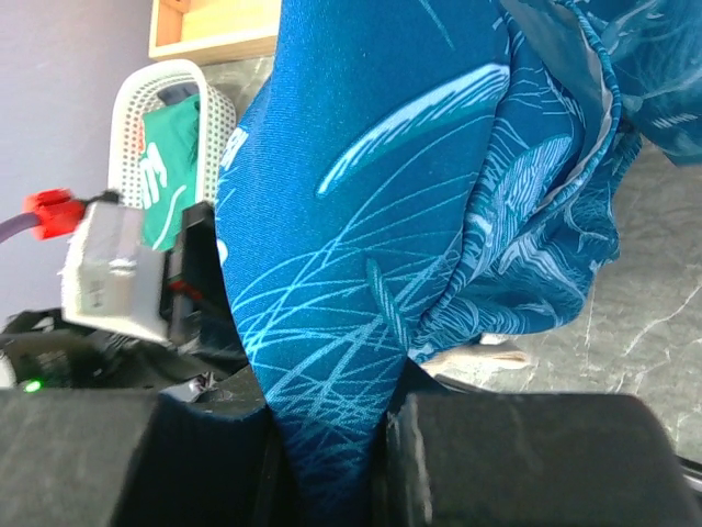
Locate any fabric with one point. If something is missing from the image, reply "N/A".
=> (385, 165)
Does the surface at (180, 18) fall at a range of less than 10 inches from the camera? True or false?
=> false
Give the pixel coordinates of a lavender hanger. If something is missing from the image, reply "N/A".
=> N/A
